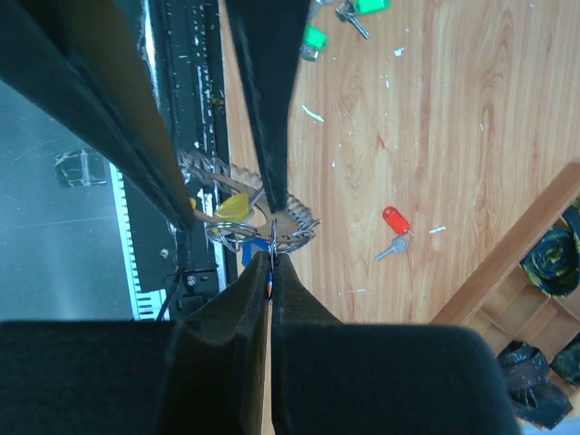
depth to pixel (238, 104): 44.3 cm.
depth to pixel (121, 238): 46.0 cm.
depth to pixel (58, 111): 7.3 cm.
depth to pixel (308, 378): 3.0 cm.
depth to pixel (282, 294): 9.7 cm.
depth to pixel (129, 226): 45.7 cm.
